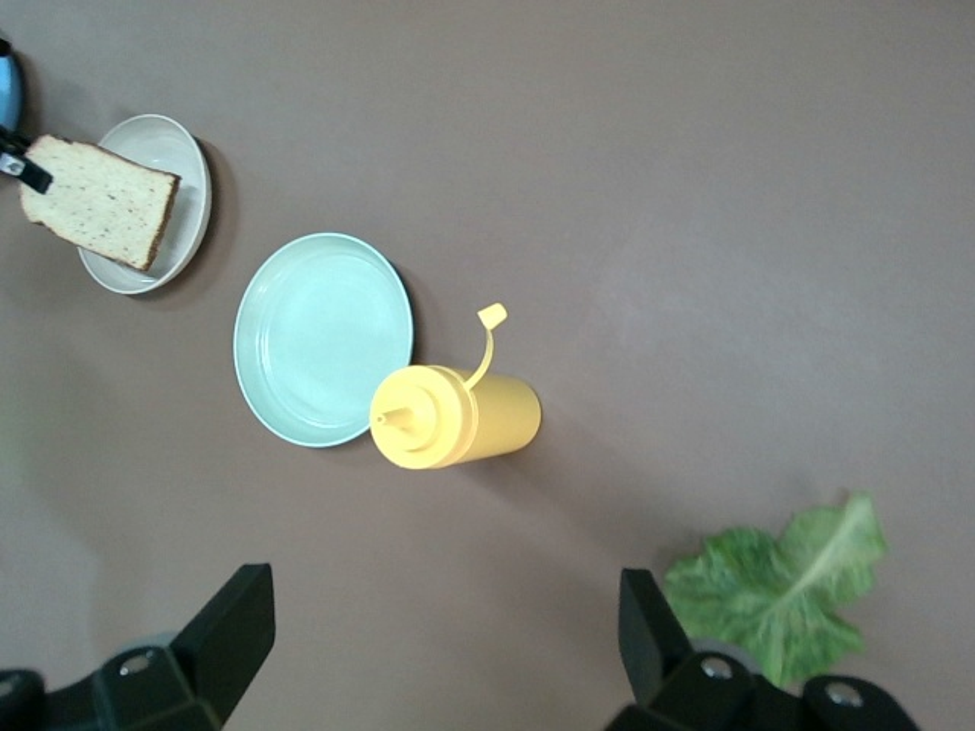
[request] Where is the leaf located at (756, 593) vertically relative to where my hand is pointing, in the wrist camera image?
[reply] 12.5 cm down relative to the gripper axis.
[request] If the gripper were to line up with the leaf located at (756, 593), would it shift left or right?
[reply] Should be right.
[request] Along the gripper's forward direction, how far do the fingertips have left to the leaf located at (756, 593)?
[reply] 23.0 cm or so.
